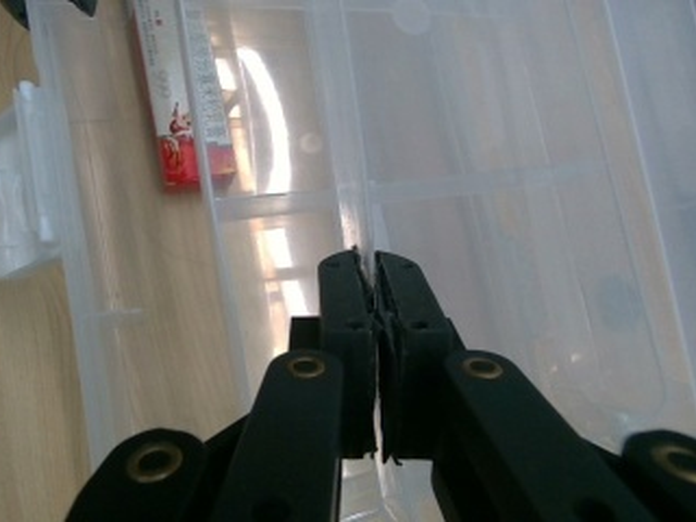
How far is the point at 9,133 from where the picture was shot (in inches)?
7.72

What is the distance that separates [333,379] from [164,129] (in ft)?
0.750

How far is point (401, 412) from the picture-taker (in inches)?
3.25

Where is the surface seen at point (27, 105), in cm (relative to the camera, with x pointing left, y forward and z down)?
(12.1, 17.1, -5.9)

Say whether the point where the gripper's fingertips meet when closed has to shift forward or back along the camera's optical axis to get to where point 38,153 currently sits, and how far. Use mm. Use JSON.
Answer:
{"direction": "forward", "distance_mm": 57}

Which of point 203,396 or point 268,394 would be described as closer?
point 268,394

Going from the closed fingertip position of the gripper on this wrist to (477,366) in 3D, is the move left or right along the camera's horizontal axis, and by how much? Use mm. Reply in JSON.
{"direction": "right", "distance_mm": 18}

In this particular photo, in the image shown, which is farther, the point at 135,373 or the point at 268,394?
the point at 135,373

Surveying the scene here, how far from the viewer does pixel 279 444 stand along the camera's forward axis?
58 mm

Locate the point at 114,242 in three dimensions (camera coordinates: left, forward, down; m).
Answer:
(0.133, 0.262, -0.011)

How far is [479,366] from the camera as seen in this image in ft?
0.252

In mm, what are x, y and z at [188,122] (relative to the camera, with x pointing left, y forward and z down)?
(90, 260, -77)

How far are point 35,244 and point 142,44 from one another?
14.4 centimetres

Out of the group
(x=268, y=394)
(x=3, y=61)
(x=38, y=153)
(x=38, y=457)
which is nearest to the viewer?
(x=268, y=394)

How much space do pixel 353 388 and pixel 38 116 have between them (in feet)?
0.547

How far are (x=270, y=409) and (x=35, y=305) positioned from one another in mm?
237

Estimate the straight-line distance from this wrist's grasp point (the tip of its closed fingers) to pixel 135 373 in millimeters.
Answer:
195

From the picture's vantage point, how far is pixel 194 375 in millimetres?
267

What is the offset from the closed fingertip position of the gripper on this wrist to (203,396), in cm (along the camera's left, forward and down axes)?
(8.6, 15.4, 7.2)

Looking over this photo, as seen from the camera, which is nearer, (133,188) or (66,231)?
(66,231)

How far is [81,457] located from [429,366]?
23.7 centimetres

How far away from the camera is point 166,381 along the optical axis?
10.28 inches

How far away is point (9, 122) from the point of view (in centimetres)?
19.4

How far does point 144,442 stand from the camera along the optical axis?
59 millimetres

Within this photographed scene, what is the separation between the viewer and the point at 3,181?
0.199 metres

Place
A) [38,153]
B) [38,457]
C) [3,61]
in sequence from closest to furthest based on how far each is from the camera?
[38,153] → [38,457] → [3,61]

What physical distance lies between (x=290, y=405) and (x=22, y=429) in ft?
0.784
